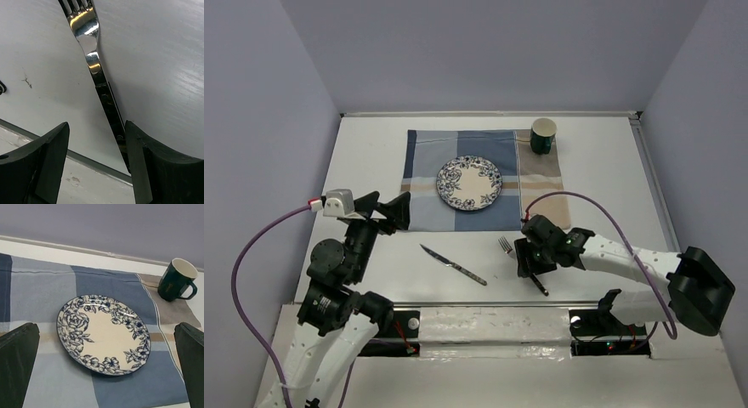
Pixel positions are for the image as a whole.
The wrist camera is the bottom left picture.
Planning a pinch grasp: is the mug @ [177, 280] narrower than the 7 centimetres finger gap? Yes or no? no
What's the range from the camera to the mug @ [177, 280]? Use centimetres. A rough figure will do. about 68 centimetres
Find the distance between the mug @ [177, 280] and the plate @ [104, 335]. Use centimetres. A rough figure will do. about 27 centimetres
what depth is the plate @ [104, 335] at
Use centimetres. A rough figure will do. about 55 centimetres
